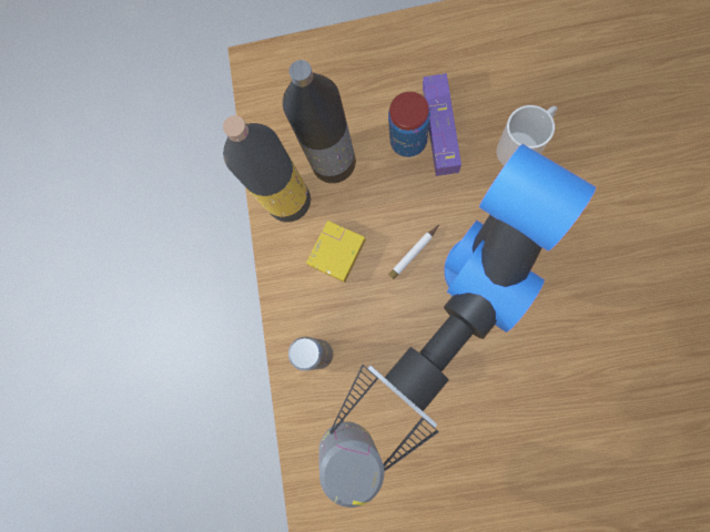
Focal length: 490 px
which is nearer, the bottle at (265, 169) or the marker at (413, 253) the bottle
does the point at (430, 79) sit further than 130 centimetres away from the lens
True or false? false
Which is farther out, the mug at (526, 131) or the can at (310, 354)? The mug is further away.
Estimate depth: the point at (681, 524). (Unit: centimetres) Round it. Estimated at 78 centimetres.
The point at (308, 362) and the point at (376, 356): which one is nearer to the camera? The point at (308, 362) is nearer.
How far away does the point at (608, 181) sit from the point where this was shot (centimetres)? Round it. Looks like 89 centimetres.
